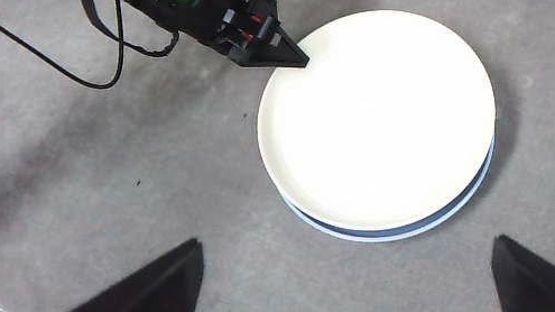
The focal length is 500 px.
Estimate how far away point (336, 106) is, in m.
0.462
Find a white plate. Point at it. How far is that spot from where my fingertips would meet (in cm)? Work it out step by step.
Where the fingertips would meet: pixel (351, 253), depth ≈ 12.3 cm
White plate: pixel (377, 132), depth ≈ 44.4 cm
Forward = object depth − fingertip depth = 44.4 − 12.3 = 32.1 cm
Right of the fingertips ≈ 2.5 cm
Down from the fingertips ≈ -2.9 cm
Straight-line distance = √(forward² + right² + down²) = √(32.1² + 2.5² + (-2.9)²) = 32.3 cm
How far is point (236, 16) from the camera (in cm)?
41.4
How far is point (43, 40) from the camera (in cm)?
62.8
